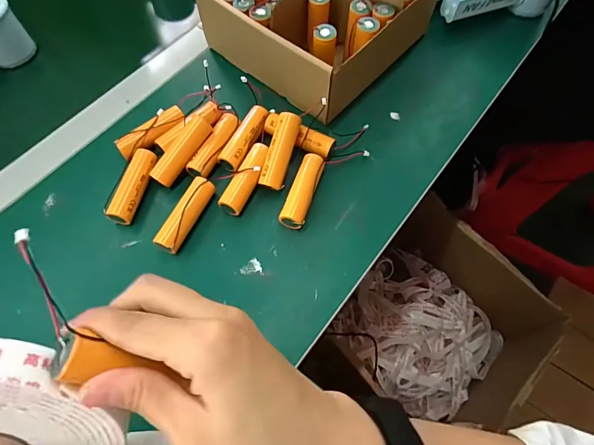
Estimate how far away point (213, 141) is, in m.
0.356
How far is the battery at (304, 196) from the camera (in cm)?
35.0
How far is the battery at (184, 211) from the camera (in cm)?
33.7
